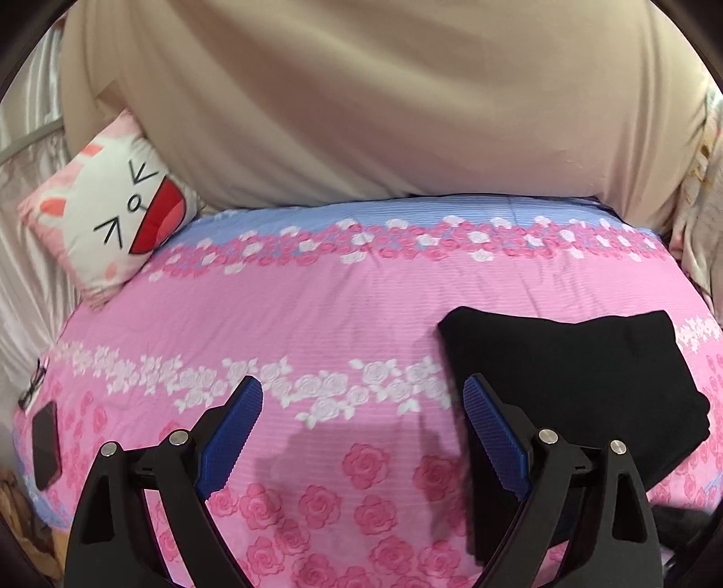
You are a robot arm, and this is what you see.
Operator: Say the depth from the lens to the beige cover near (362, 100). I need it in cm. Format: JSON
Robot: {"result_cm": 32.7}
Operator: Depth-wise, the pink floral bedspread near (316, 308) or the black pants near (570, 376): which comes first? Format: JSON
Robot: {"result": "black pants"}
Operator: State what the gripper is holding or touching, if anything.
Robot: The gripper doesn't appear to be holding anything; its jaws are open, with one in front of the black cloth.
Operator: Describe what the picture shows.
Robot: An open gripper with blue pads reaches over a bed with a pink floral sheet, where a folded black garment lies on the right, a smiling-face cushion sits at the back left, and a dark phone lies near the left edge.
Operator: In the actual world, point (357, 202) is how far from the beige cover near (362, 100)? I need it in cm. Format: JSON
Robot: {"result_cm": 23.0}
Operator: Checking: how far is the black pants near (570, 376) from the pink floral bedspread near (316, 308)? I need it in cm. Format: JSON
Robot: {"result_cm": 29.1}
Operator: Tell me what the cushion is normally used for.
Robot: Resting or leaning on comfortably
